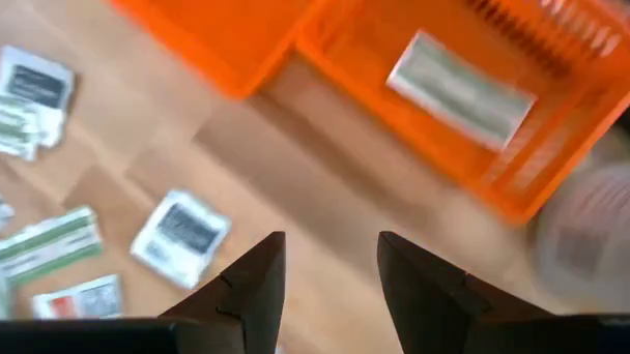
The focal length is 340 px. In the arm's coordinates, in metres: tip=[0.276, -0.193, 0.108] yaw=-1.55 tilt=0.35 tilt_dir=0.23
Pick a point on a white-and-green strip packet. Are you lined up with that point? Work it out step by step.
White-and-green strip packet: pixel (461, 89)
Where the gripper would land: (335, 210)
Error right in the picture ≈ 0.080 m
Error up in the picture ≈ 0.078 m
Picture right, in the arm's axes = (cos(yaw), sin(yaw)) = (cos(-1.55), sin(-1.55)) = (0.021, -1.000)
Picture up, in the arm's axes = (-sin(yaw), cos(yaw)) = (1.000, 0.021)
Move = error right · picture right + error up · picture up = 0.080 · (0.021, -1.000) + 0.078 · (1.000, 0.021) = (0.080, -0.078) m
New position = tip + move = (0.276, -0.193) + (0.080, -0.078) = (0.356, -0.271) m
Distance to move = √(0.080² + (-0.078)²) = 0.112 m
Lined up (within 0.02 m)? 0.112 ≥ 0.02, so no
